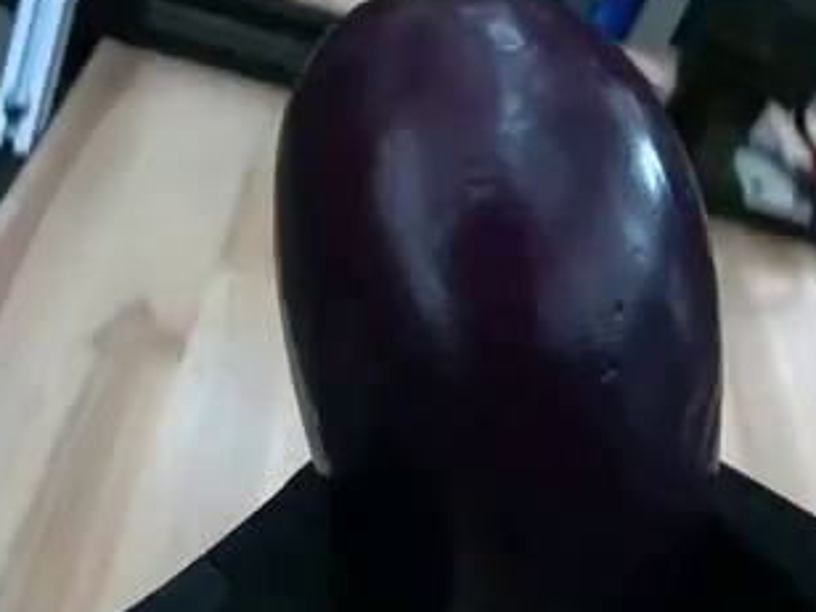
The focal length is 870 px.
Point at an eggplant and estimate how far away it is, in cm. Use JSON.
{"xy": [496, 284], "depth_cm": 6.7}
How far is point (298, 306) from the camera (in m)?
0.08
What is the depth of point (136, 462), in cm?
32.5
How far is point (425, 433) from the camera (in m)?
0.07
